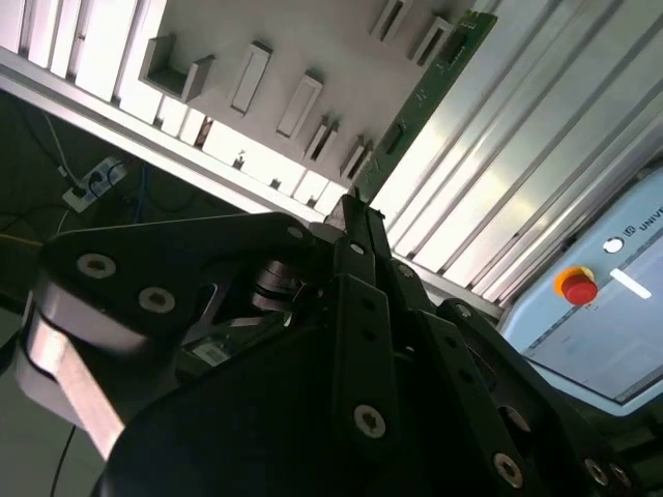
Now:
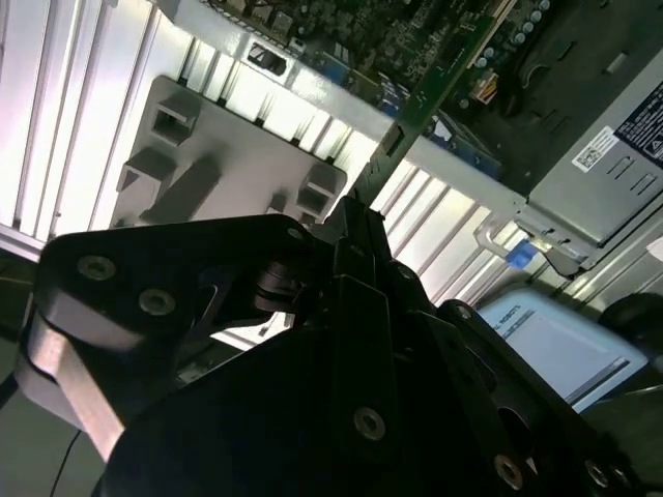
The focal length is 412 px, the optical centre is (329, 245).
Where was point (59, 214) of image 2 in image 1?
[82, 37]
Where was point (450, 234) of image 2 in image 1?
[627, 55]
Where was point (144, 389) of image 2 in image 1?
on the gripper
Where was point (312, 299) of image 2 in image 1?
on the gripper
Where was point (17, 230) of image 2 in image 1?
[24, 59]
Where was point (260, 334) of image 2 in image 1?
hidden
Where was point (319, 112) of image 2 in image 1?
out of view
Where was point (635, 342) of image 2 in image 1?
out of view
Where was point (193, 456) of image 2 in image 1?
on the gripper
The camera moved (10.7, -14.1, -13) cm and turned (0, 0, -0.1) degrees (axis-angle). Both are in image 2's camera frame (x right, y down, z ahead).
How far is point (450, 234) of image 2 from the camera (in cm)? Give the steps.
Match in image 1: (627, 55)
Lens distortion: small
With the camera's turn undone = (627, 55) rotated by (0, 0, 0.1) degrees = (627, 56)
Disparity in y = 56 - 234 = -178 px
Pixels from centre = 56 - 245 = -189 px
Depth = (focal length * move down - pixels from centre * move ahead) / disparity = (412 * (-14.1) - (-189) * (-13)) / (-178) = (-5809.2 - 2457) / (-178) = -8266.2 / (-178) = 46.4 cm
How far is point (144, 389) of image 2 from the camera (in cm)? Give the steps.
Match in image 1: it moves with the camera, so can't triangulate
Depth by eye ~ 7.0 cm
